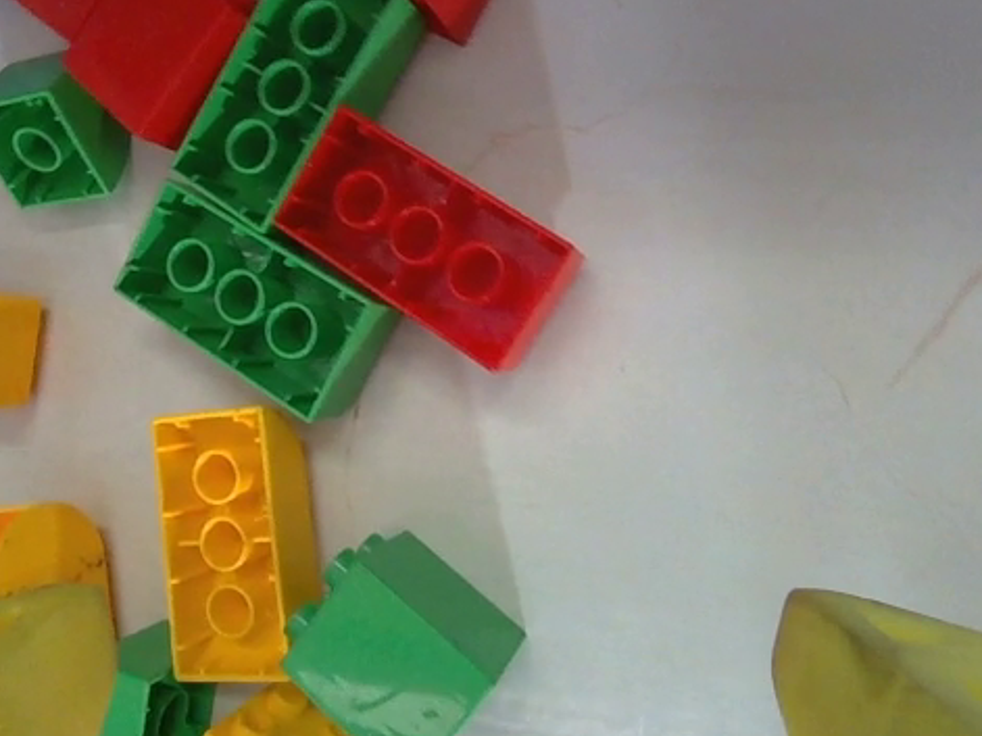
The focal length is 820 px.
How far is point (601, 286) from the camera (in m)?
0.189
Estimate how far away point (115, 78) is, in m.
0.195
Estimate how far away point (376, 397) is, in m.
0.206
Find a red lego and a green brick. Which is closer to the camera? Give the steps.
Red lego: at (384, 213), depth ≈ 18.3 cm
Green brick: at (55, 146), depth ≈ 21.6 cm
Comparison: 18.3 < 21.6
Closer: red lego
